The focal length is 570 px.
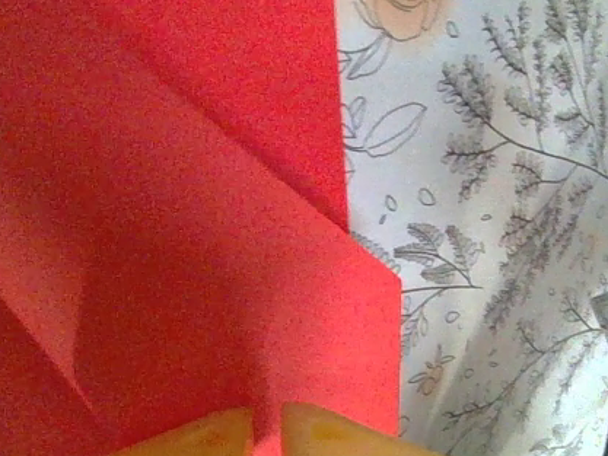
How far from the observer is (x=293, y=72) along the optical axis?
0.303 feet

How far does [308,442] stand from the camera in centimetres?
7.7

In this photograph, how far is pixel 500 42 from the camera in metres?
0.14

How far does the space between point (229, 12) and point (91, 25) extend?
0.071 feet

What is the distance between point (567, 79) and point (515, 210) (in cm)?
4.3

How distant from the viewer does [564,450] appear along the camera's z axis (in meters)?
0.24

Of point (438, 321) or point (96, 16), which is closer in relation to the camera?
point (96, 16)

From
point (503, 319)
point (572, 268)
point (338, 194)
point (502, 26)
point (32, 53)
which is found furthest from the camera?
point (572, 268)

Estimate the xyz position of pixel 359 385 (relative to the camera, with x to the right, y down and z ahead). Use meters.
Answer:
(0.011, 0.033, 0.121)

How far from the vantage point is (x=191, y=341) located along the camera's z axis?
87 mm

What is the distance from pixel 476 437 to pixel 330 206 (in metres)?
0.11

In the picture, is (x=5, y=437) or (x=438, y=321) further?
(x=438, y=321)

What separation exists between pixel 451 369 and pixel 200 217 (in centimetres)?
9.9

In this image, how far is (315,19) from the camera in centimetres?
9.3

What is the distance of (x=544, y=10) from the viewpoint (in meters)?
0.15

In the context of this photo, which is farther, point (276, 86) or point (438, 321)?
point (438, 321)

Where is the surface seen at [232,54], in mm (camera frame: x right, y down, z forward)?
(-11, -26, 84)

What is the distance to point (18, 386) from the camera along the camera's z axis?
0.07 meters

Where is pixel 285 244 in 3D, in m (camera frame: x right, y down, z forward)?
(-0.003, 0.003, 0.098)

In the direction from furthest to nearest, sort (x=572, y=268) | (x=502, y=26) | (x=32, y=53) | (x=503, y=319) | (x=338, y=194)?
(x=572, y=268) → (x=503, y=319) → (x=502, y=26) → (x=338, y=194) → (x=32, y=53)

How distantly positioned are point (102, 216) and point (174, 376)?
0.03 metres

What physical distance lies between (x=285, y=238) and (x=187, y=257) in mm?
20

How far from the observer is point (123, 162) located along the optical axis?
0.07 m
